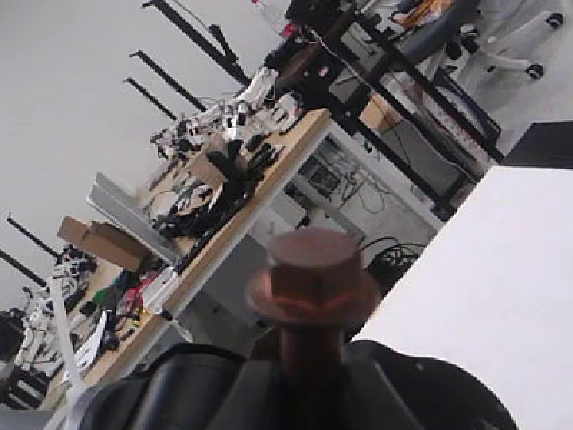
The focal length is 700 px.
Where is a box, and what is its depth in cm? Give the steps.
Pixel: (100, 240)
Endpoints: (61, 222), (144, 258)
Size in the image = √((144 - 61)² + (258 - 222)²) = 90 px
Actual size ≈ 28.8 cm
Depth = focal length × actual size / size in the image = 700 × 28.8 / 90 = 224.0 cm
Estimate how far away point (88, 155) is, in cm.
493.1
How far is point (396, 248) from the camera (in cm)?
243.0
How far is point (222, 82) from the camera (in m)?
5.051
